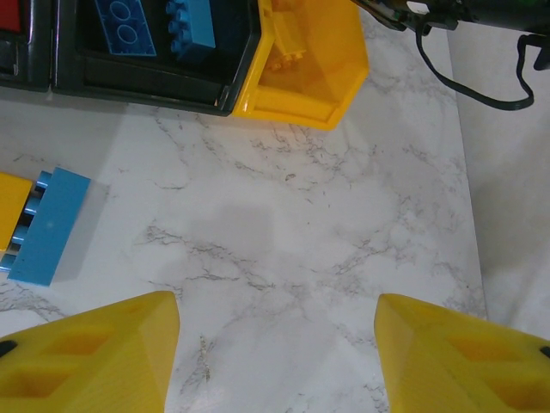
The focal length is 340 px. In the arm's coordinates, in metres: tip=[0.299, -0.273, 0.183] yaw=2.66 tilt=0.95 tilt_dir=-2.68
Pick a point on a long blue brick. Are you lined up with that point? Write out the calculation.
Long blue brick: at (47, 225)
Going straight down, the gripper lands at: (117, 286)
Offset right in the image: about -0.047 m
Offset up in the image: about 0.033 m
Image right, in the arm's axes = (cos(yaw), sin(yaw)) = (cos(2.66), sin(2.66)) = (-0.886, 0.463)
Image up, in the arm's axes = (-sin(yaw), cos(yaw)) = (-0.463, -0.886)
Move = offset right * image right + offset up * image up = -0.047 * (-0.886, 0.463) + 0.033 * (-0.463, -0.886) = (0.026, -0.051) m
Target = tip + move = (0.299, -0.273) + (0.026, -0.051) = (0.325, -0.324) m
Length of the move = sqrt(0.026^2 + (-0.051)^2) = 0.057 m
Lined up (within 0.02 m)? 0.057 >= 0.02, so no
